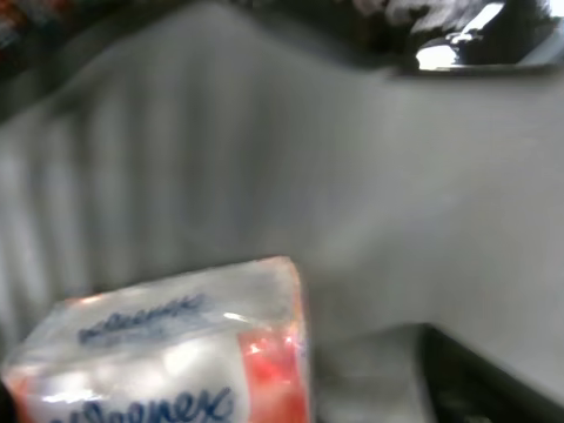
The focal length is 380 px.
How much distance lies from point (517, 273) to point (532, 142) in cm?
3.1

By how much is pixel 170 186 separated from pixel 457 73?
59mm

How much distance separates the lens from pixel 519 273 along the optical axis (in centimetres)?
9.2

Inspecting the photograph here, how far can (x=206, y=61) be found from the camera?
0.068 metres

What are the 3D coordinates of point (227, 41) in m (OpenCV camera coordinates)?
(-0.010, -0.030, 0.067)

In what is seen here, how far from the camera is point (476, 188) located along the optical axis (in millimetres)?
82

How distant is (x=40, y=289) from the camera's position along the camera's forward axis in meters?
0.087

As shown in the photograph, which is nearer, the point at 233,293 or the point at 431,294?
the point at 233,293

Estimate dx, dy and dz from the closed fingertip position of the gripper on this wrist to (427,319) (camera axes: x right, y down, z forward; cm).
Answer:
(4.4, -0.7, 0.2)

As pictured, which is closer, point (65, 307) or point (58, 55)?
point (58, 55)

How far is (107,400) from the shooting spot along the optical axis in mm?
58

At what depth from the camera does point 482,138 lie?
7.7 centimetres

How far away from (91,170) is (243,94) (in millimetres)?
35

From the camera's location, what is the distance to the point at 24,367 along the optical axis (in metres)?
0.064

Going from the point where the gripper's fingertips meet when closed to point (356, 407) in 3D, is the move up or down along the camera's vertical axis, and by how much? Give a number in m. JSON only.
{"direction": "down", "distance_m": 0.022}

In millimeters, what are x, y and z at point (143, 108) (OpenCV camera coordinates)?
(-26, -19, 70)

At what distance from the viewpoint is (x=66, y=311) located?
81mm

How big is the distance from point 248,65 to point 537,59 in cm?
5.2

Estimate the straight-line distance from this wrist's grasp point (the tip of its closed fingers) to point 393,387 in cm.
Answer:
4.3

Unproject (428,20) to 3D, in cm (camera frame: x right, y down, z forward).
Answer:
(2.5, -3.3, 6.7)

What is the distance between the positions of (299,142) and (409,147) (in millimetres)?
22

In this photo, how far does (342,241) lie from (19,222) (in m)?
0.071

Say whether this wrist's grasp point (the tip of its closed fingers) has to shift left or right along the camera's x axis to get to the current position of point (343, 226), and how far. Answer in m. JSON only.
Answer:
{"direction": "right", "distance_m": 0.022}

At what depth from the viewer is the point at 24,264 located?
8.4 centimetres
